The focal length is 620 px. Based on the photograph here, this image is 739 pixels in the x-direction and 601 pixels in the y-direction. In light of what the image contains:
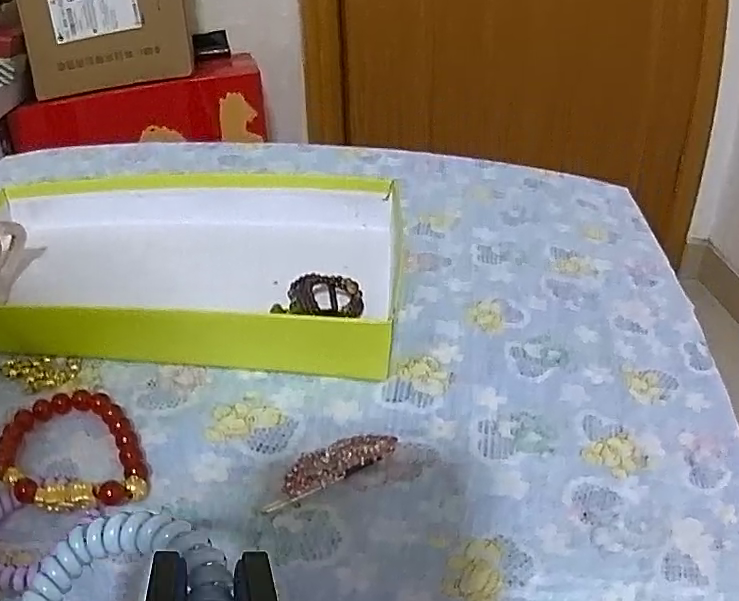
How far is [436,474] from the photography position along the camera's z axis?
0.232 m

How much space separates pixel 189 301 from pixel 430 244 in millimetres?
154

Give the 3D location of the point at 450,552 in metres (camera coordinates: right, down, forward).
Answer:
(0.032, 0.085, 0.202)

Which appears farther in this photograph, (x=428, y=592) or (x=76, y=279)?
(x=76, y=279)

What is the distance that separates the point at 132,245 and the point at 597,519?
0.307 metres

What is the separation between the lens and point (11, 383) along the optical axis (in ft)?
0.858

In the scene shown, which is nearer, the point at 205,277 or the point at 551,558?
the point at 551,558

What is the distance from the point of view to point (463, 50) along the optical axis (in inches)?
41.62

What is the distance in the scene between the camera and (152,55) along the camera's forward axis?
837mm

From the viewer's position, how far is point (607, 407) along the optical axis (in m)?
0.272

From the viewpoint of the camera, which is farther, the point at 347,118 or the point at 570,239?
the point at 347,118

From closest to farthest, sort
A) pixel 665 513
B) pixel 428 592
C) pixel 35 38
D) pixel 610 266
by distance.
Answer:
pixel 428 592 < pixel 665 513 < pixel 610 266 < pixel 35 38

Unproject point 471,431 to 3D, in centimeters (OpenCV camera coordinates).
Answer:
(4.4, 5.3, 25.3)

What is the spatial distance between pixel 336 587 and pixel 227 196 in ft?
0.891

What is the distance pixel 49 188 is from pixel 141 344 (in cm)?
19.6

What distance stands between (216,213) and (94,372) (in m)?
0.157

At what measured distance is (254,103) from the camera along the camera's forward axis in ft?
2.994

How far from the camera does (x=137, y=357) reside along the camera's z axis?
0.903 feet

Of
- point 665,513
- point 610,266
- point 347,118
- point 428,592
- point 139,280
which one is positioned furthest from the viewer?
point 347,118

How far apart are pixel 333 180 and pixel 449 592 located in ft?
0.864

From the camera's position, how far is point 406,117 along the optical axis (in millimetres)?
1109

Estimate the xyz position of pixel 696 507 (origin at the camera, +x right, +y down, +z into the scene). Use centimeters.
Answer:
(14.4, 7.6, 22.5)

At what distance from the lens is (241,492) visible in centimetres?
21.8
